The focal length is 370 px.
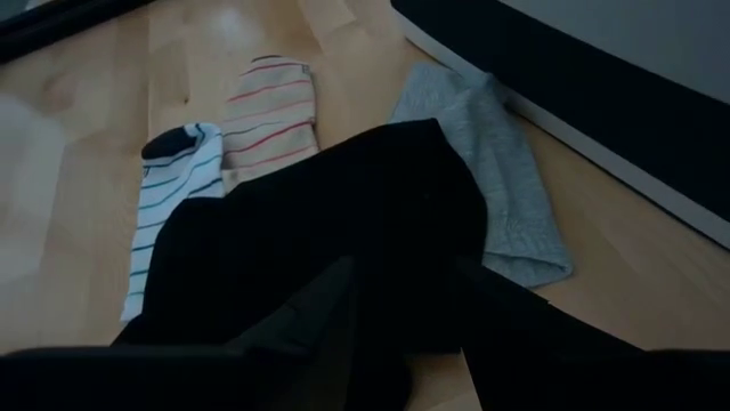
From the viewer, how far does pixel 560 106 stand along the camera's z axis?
0.679 ft

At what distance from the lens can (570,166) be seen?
0.725ft

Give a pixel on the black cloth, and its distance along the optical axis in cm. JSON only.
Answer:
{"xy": [331, 217], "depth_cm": 19.0}

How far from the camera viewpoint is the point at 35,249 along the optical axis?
0.925 ft

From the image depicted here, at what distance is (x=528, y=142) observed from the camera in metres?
0.220

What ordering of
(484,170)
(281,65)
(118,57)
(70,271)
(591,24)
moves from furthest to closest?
(118,57) → (281,65) → (70,271) → (484,170) → (591,24)

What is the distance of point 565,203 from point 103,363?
0.223m

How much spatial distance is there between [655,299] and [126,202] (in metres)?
0.348

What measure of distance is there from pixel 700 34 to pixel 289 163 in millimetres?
226

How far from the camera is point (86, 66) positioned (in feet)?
1.400

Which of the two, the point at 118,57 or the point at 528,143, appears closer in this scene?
the point at 528,143

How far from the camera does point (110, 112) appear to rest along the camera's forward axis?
363 mm

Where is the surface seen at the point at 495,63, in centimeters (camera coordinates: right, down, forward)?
(8.0, -8.9, 22.9)

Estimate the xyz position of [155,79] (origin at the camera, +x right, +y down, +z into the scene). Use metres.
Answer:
(-0.218, -0.132, 0.379)

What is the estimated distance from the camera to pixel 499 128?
0.212m

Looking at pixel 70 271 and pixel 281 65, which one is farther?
pixel 281 65

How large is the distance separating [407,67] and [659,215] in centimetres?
20.1

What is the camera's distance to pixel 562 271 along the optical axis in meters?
0.184
